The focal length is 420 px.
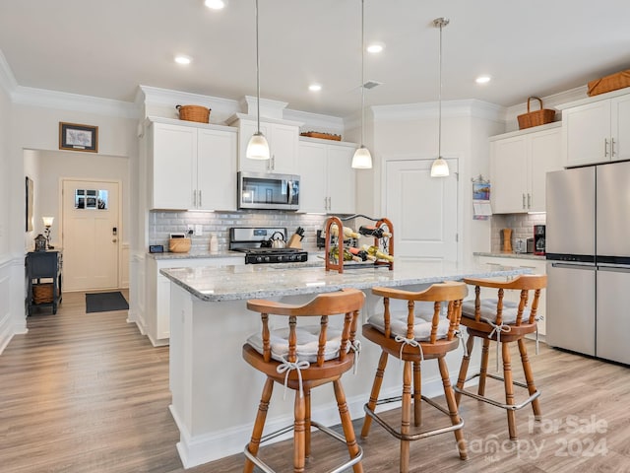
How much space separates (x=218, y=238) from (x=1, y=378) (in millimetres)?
2391

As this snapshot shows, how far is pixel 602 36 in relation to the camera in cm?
325

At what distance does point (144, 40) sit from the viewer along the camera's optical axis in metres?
3.31

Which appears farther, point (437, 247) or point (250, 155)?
point (437, 247)

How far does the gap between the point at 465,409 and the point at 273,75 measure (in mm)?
3324

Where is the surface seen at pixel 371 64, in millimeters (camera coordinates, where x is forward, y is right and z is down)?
(3832, 521, -1580)

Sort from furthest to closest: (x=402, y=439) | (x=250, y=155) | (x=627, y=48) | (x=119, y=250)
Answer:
(x=119, y=250) → (x=627, y=48) → (x=250, y=155) → (x=402, y=439)

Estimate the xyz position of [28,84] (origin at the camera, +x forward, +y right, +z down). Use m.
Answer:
(4.30, -2.96, -1.57)

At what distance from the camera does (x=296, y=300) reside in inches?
91.4

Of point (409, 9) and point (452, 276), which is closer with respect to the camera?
point (452, 276)

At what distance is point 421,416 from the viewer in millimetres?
2580

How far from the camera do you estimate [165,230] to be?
4.67 metres

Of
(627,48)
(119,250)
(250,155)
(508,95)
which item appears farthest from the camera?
(119,250)

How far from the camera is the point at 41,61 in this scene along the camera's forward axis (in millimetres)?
3734

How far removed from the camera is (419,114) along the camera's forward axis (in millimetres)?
5012

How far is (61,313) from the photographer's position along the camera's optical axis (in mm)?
5562

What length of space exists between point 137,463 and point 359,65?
3.50 m

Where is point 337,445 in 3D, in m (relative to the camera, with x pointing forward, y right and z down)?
(2.25, 0.12, 1.13)

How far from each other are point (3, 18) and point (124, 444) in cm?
302

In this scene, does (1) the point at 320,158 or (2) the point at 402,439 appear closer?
(2) the point at 402,439

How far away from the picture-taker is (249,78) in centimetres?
412

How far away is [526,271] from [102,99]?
462cm

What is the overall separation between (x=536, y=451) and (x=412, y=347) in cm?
97
